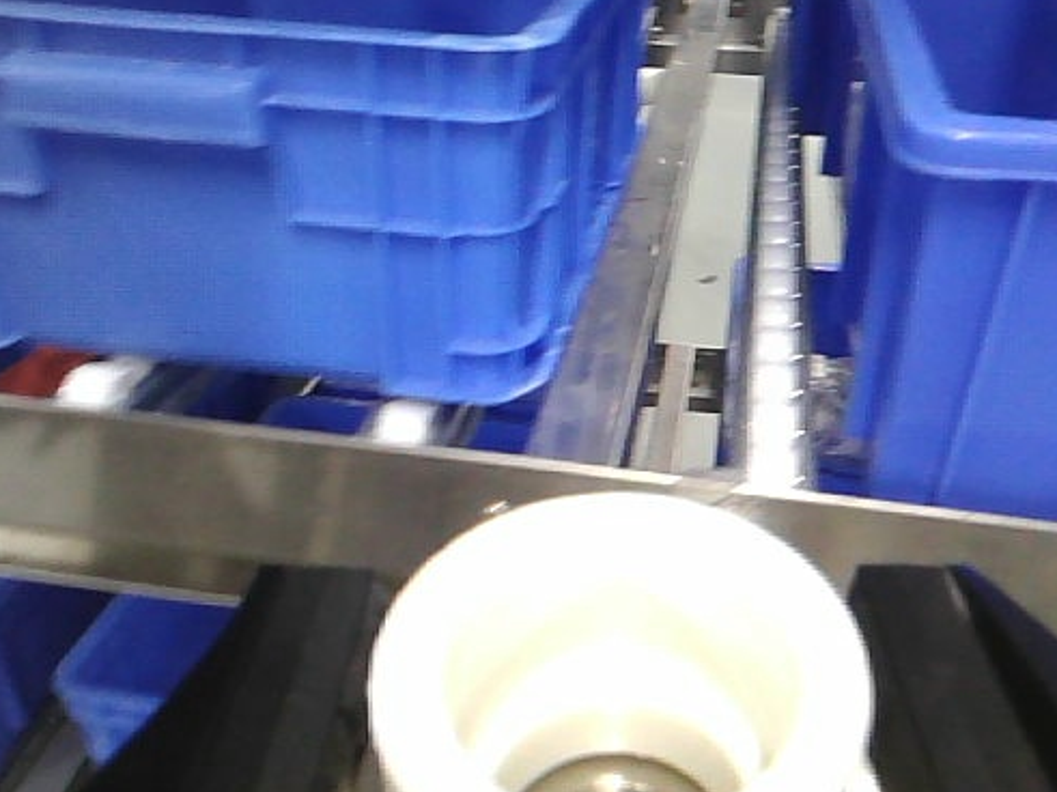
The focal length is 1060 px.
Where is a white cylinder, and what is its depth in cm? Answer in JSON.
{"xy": [605, 666], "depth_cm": 10.8}
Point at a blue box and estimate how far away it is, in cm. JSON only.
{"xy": [334, 151], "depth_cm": 41.6}
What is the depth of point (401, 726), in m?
0.09
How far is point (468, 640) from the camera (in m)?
0.10
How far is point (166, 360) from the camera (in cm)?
48.4
